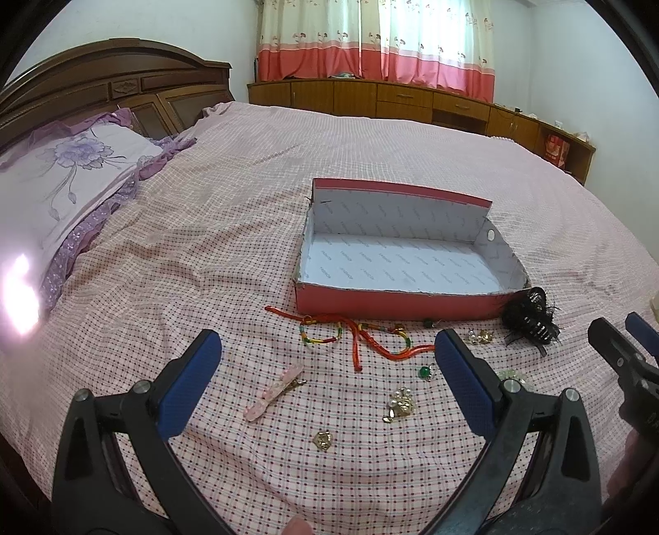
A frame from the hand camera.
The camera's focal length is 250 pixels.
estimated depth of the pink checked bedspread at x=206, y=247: 32 centimeters
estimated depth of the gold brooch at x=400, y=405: 18 centimeters
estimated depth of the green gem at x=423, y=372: 20 centimeters
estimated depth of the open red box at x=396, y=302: 23 centimeters
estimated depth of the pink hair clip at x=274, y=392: 18 centimeters
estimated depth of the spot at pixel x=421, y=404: 17 centimeters
